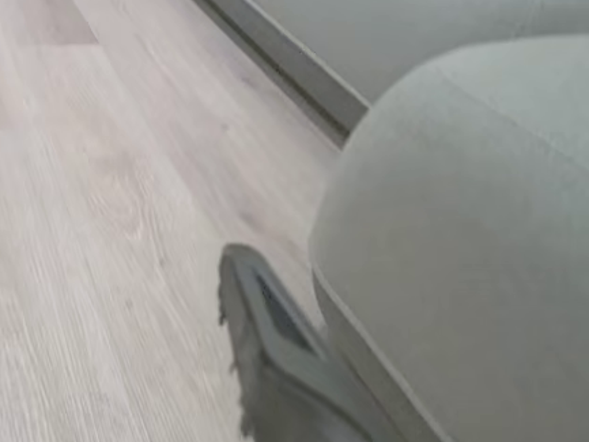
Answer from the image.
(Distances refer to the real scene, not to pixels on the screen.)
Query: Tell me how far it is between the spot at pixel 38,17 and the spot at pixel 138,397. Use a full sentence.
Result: The spot at pixel 38,17 and the spot at pixel 138,397 sit about 38.1 inches from each other.
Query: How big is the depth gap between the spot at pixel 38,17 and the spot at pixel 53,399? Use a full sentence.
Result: From the camera, the spot at pixel 38,17 is more distant than the spot at pixel 53,399 by 27.1 inches.
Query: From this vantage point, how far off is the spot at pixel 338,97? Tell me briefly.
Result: The spot at pixel 338,97 sits 42.3 inches from the camera.
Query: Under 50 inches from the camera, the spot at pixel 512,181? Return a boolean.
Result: True
